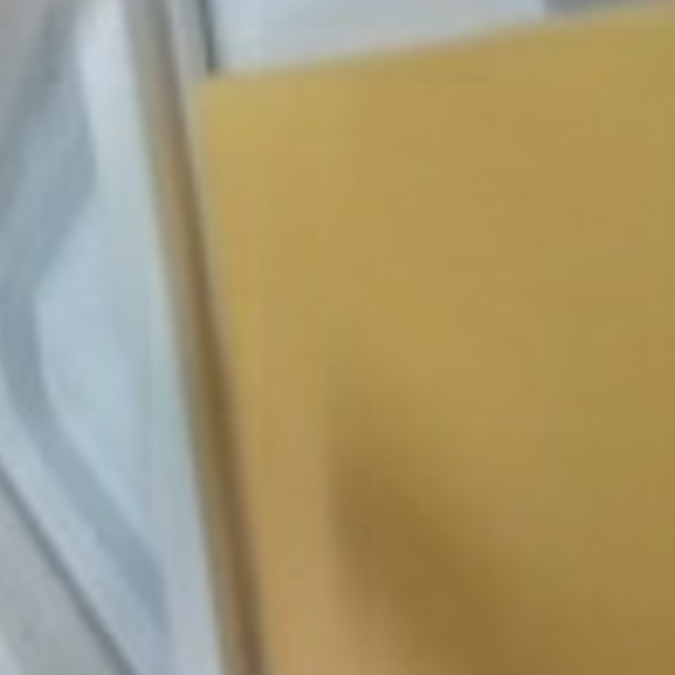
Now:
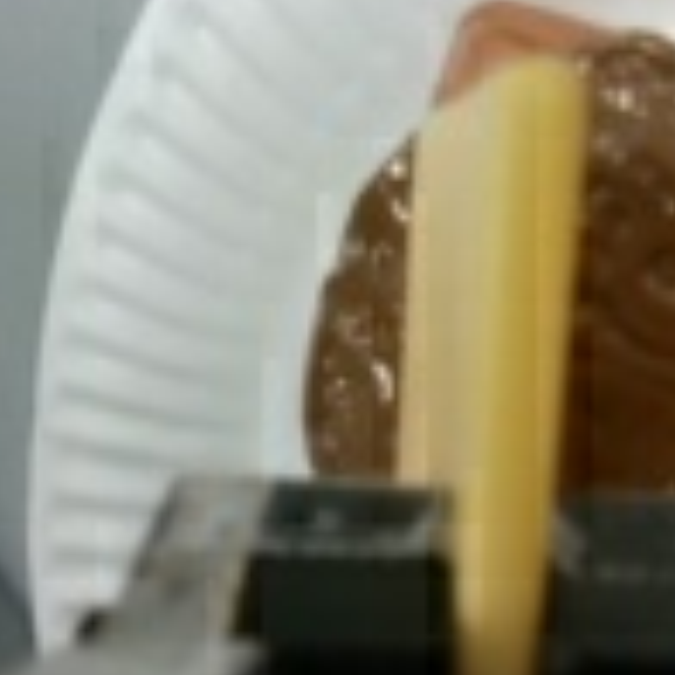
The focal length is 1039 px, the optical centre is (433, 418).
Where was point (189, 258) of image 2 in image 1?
out of view
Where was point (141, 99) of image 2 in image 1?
out of view
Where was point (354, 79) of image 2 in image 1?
out of view
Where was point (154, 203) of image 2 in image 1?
out of view
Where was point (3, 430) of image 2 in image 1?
out of view
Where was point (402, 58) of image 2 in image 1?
out of view
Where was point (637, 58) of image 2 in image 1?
out of view
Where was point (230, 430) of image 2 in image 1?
out of view
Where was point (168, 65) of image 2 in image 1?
out of view
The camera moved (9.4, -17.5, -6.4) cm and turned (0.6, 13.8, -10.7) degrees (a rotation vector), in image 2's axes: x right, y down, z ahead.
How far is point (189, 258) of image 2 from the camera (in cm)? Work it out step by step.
In image 1: out of view, so can't triangulate
Depth by eye: about 15.6 cm
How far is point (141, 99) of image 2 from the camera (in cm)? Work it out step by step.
In image 1: out of view, so can't triangulate
Depth by eye: about 15.0 cm
